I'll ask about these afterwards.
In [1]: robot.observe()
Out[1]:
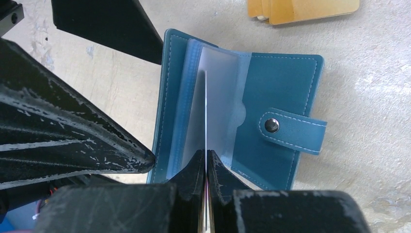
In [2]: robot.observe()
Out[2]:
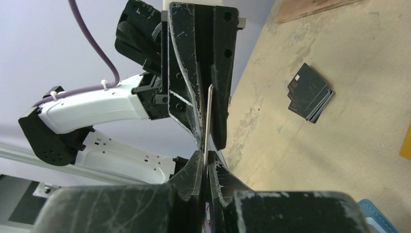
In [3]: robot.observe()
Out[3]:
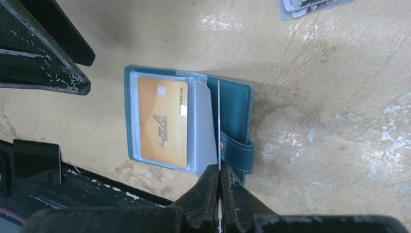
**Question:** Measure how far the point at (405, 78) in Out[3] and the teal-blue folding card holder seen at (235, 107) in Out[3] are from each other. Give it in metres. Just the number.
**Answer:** 0.13

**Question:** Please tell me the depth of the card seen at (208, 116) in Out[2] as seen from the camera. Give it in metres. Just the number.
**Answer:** 0.15

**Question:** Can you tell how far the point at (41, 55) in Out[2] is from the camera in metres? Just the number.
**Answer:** 0.63

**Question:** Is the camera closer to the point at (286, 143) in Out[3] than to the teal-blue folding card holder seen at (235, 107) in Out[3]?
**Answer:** No.

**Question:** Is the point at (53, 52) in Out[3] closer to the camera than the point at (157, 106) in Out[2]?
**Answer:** Yes.

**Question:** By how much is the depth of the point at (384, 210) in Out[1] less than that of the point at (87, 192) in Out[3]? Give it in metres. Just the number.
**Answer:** 0.20

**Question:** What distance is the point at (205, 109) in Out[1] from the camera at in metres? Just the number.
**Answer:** 0.15

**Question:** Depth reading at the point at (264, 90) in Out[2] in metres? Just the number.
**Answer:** 0.52

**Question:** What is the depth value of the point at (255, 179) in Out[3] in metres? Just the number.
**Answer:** 0.25

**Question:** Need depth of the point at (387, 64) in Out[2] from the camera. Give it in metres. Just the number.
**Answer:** 0.24

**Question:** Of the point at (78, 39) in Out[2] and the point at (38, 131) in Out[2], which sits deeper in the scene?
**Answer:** point at (78, 39) in Out[2]

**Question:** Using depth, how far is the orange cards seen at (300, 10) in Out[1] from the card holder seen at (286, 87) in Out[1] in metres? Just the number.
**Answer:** 0.05

